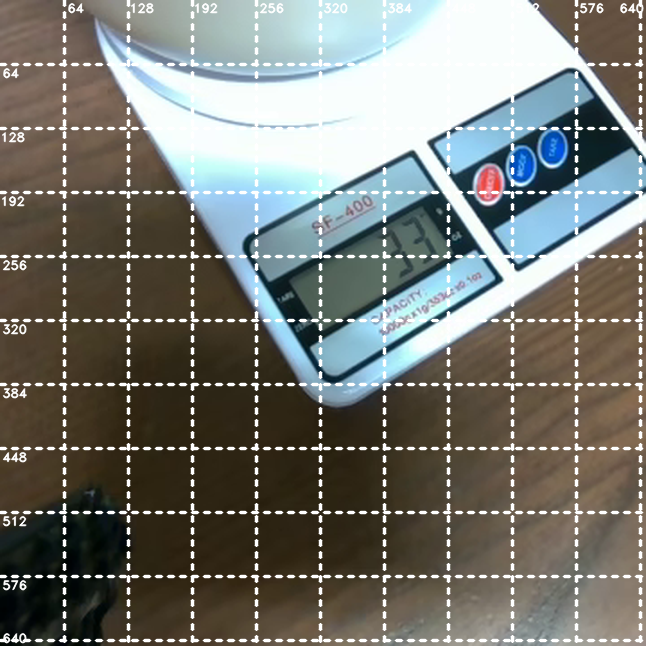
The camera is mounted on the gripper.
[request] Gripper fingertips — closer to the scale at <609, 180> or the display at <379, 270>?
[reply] display
